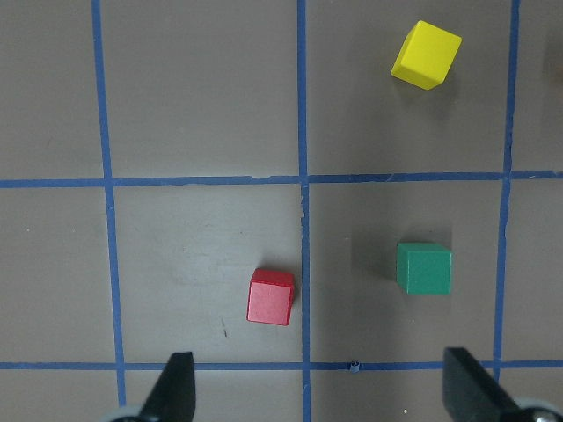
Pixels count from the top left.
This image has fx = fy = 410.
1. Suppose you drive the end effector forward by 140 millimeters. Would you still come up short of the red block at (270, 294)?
Yes
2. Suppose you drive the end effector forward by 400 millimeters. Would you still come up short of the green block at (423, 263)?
No
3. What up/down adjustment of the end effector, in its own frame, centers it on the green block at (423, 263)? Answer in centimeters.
3.1 centimeters down
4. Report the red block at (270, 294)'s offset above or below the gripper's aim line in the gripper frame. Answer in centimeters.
6.9 centimeters down
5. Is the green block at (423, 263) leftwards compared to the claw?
No
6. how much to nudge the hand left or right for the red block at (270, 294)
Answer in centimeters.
3.0 centimeters left
